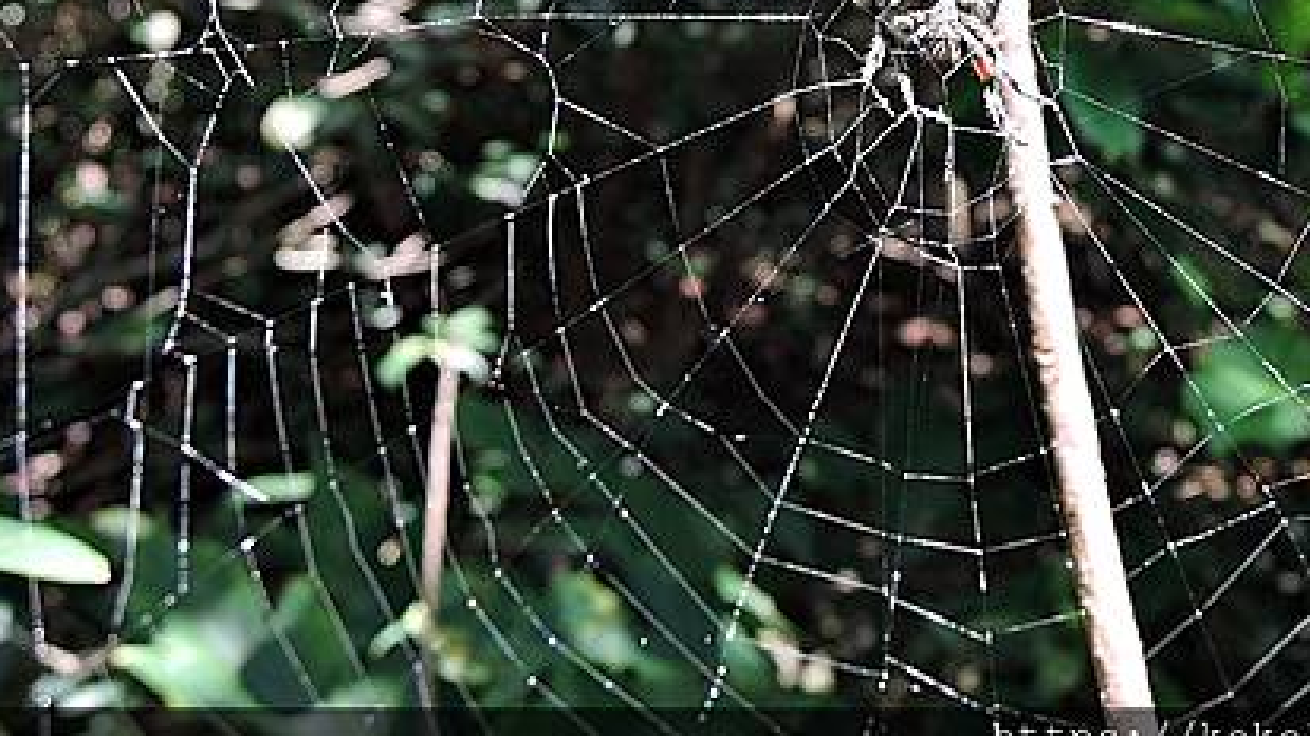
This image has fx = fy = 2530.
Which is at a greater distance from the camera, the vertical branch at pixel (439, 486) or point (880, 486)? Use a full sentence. Comparing how far the vertical branch at pixel (439, 486) and point (880, 486) are from the camera, the farther is point (880, 486).
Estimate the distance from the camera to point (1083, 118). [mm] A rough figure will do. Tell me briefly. Point (1083, 118) sits 675 mm from the camera.
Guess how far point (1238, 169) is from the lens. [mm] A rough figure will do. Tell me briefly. In camera coordinates, point (1238, 169) has a depth of 741 mm.
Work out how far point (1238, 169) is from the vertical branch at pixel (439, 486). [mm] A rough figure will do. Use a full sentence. Point (1238, 169) and the vertical branch at pixel (439, 486) sit about 256 mm from each other.
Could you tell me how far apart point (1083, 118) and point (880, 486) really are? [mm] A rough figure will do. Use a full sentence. Point (880, 486) lies at a distance from point (1083, 118) of about 136 mm.
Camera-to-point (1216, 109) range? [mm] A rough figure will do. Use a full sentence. From the viewpoint of this photo, point (1216, 109) is 742 mm away.
